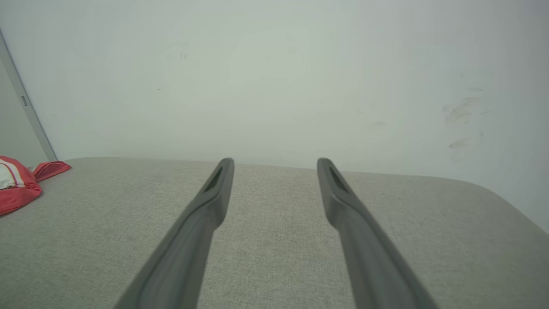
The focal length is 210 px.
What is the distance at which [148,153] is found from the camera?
0.746 metres

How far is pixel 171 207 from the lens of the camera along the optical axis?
348mm

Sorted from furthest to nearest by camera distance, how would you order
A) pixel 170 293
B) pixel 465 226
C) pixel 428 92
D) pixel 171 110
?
pixel 171 110
pixel 428 92
pixel 465 226
pixel 170 293

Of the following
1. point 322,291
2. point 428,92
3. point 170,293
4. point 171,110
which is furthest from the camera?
point 171,110

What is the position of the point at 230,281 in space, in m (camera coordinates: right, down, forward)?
(-0.047, 0.144, 0.230)

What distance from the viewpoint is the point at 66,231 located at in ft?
0.986

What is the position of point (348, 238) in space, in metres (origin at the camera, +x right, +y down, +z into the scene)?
(0.026, 0.030, 0.072)

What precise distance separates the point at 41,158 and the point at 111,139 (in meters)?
0.370

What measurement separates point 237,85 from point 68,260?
0.497m

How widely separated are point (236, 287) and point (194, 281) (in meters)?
0.194

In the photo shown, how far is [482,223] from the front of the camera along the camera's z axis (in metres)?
0.302

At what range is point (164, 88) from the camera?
63.7 centimetres

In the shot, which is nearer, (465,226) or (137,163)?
(465,226)

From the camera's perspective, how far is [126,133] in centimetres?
73.2

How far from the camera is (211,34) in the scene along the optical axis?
553mm

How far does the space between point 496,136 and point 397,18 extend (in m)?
0.396

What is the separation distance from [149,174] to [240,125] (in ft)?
0.918

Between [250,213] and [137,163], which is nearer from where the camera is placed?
[250,213]

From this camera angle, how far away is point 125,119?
27.93 inches

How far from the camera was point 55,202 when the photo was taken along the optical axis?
0.368 meters

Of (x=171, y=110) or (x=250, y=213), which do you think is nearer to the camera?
(x=250, y=213)

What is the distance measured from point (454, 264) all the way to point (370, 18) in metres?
0.501

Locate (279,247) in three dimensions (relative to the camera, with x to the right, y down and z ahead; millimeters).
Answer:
(9, 124, 270)
